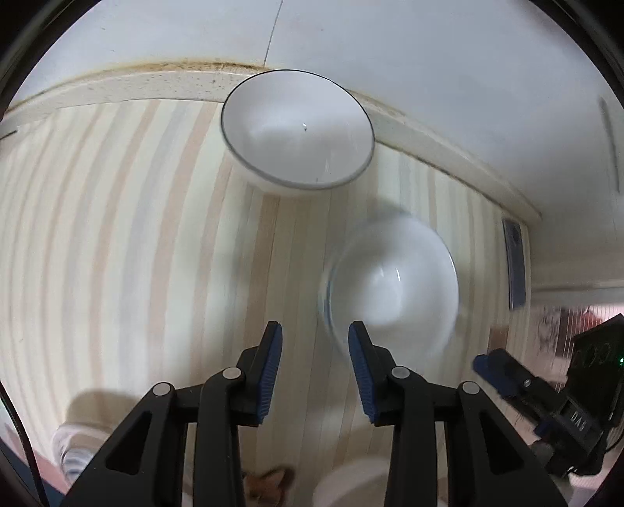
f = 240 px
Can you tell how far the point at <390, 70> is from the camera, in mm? 153 mm
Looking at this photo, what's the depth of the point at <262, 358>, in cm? 8.4 cm
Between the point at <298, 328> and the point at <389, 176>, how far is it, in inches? 7.2 in
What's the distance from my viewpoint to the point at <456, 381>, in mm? 256 mm
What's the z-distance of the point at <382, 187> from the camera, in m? 0.236 m
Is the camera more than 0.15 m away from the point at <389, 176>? yes
